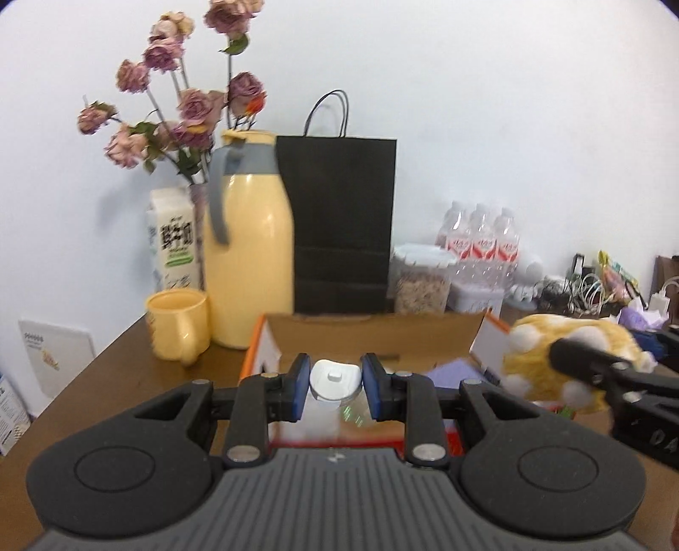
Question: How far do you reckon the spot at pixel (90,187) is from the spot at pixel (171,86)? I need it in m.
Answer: Around 0.332 m

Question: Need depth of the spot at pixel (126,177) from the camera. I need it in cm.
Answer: Around 60.8 cm

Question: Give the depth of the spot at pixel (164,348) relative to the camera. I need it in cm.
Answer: Around 39.3 cm

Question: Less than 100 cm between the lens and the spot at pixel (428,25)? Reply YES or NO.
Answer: YES

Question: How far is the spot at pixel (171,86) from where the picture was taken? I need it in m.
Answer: Around 0.548 m

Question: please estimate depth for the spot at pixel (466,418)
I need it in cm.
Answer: Around 8.3 cm

